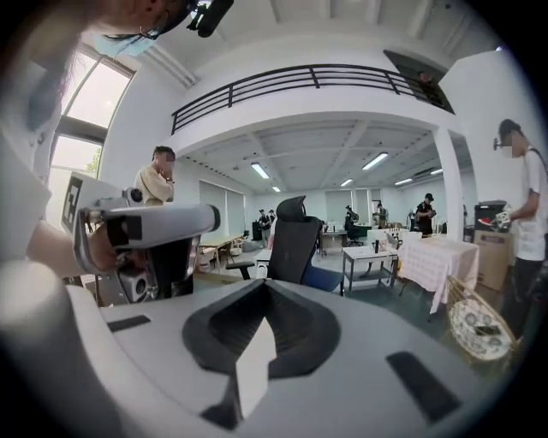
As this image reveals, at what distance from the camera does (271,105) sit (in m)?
1.454

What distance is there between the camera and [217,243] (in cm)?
316.0

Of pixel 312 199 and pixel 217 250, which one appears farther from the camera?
pixel 312 199

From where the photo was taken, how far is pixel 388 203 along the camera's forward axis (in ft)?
13.582

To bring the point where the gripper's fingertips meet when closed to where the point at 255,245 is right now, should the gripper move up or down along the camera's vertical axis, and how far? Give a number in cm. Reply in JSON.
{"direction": "down", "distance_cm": 92.7}

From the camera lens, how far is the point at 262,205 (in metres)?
5.188

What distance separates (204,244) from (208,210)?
3413 mm

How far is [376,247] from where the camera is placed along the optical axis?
4.267 ft

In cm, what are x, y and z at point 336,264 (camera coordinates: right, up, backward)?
(165.3, -113.0, -284.8)

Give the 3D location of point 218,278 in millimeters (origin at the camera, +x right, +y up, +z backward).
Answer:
(-1052, -1278, -2518)

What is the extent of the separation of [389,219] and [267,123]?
18.905 feet

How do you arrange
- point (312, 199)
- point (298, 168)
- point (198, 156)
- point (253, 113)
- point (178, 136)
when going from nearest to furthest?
point (253, 113) → point (178, 136) → point (198, 156) → point (298, 168) → point (312, 199)

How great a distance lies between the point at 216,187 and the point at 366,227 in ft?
18.865

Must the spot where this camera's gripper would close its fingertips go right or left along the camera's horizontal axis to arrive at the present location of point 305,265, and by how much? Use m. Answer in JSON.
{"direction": "right", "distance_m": 0.217}

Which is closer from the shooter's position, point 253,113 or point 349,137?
point 253,113

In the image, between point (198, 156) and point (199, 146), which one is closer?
point (199, 146)

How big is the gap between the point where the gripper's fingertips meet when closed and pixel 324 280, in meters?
1.172

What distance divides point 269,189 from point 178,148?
11.857ft

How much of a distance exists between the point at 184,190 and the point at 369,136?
4.318 m

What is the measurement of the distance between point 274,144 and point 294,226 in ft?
7.764

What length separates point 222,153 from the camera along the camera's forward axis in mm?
2767

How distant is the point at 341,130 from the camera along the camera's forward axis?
1983mm

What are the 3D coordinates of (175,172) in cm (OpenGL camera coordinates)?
(-208.8, 104.8, -248.0)

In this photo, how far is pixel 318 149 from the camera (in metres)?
2.538

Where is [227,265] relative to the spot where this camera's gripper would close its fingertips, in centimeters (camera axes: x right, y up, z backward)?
(-33.9, -34.6, -92.6)

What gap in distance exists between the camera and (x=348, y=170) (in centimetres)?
396.4

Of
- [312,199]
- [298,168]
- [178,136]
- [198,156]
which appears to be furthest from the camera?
[312,199]
